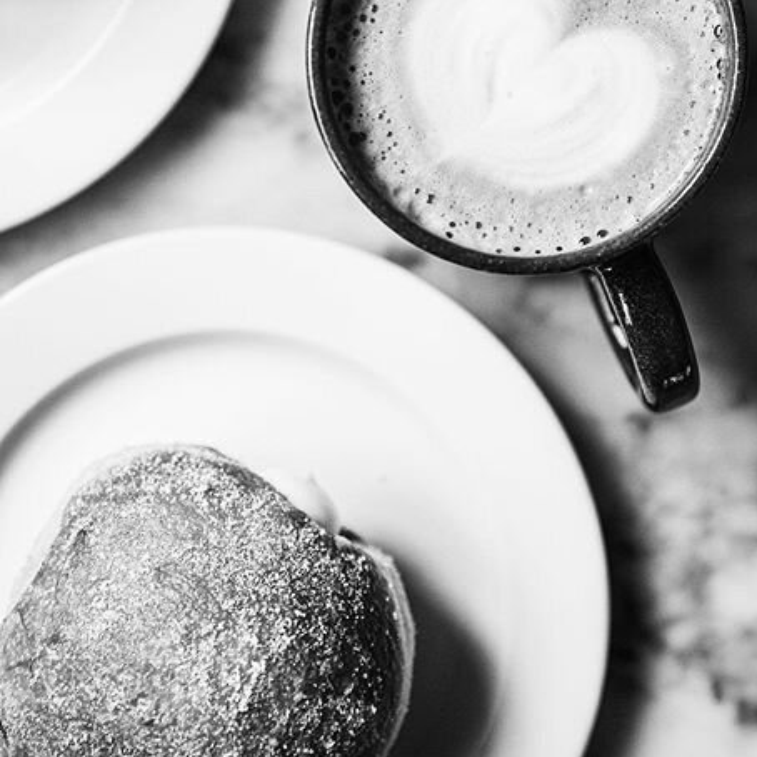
- Looking at the mug handle, how wide is it? Answer in a sentence.
- My estimate is 1.5 cm.
- How far off is the coffee mug at (532, 72) from the mug handle at (646, 327)? Answer in a sentence.
- I'd say 5.8 cm.
- Depth of the mug handle from the viewer? Tell me briefly.
- Around 43.1 cm.
- What's the camera depth reading for the coffee mug? Tell me briefly.
- Looks like 44.5 cm.
